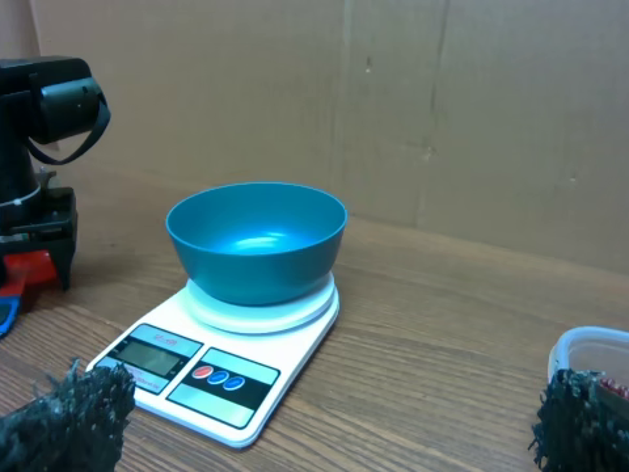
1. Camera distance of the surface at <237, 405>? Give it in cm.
30.6
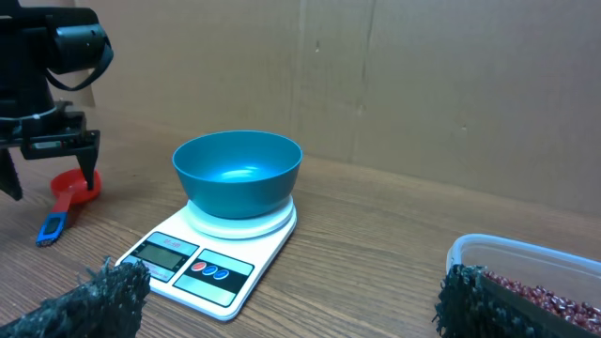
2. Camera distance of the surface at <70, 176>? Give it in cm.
46.7
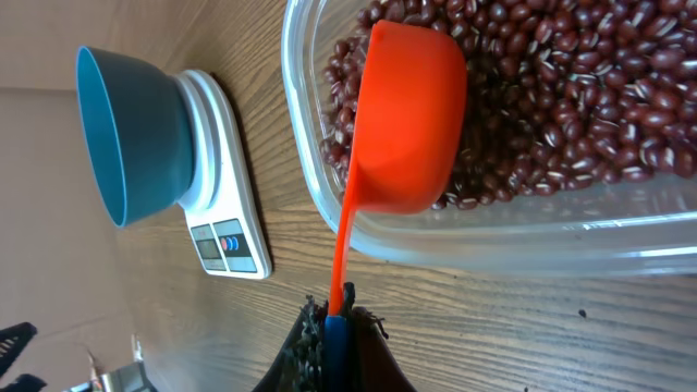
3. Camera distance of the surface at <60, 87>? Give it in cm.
86.3
